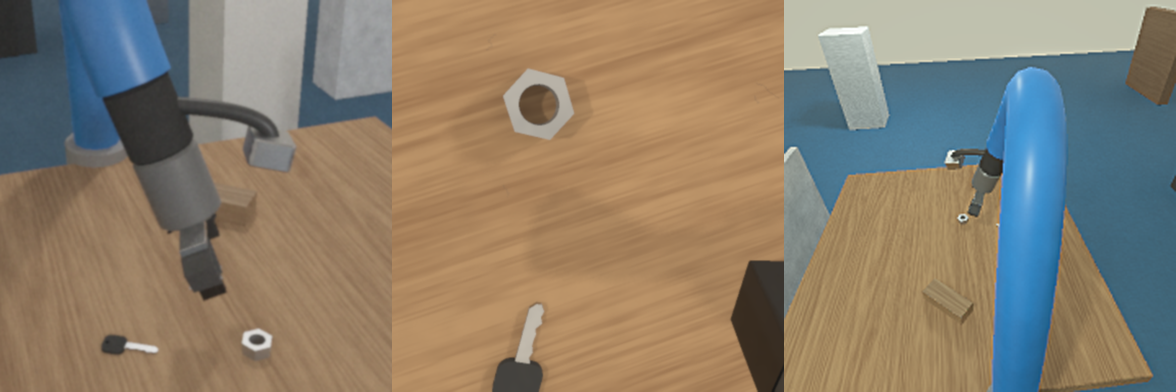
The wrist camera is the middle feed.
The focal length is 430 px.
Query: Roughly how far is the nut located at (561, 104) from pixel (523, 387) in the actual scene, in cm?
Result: Close to 13.7 cm.
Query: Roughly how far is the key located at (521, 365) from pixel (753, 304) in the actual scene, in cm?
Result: Close to 14.5 cm.
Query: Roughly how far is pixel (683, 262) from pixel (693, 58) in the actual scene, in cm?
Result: Close to 9.7 cm.
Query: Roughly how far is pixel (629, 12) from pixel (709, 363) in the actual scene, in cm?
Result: Close to 18.1 cm.
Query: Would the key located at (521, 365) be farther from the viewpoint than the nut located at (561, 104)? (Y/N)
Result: Y
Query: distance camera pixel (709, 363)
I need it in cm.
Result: The camera is 23.0 cm from pixel (709, 363).
